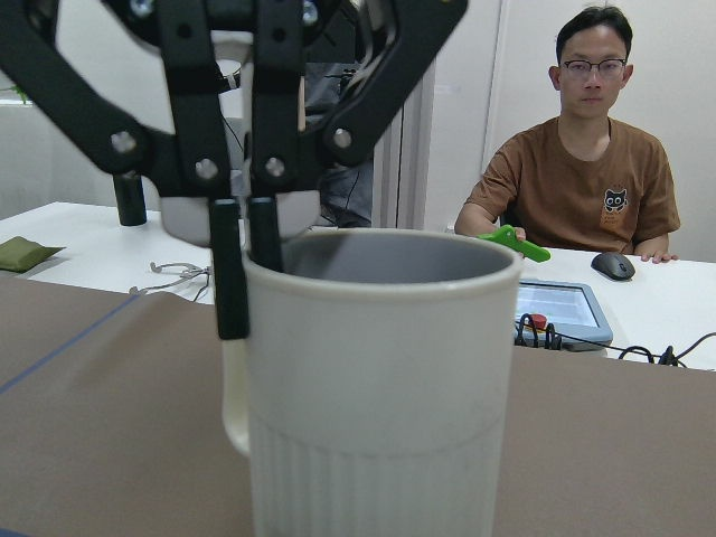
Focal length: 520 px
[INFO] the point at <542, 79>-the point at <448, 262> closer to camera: the point at <448, 262>
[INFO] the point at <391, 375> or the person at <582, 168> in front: the point at <391, 375>
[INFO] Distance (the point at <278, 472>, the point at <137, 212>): 1.401 m
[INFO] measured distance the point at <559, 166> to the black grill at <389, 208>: black grill not found
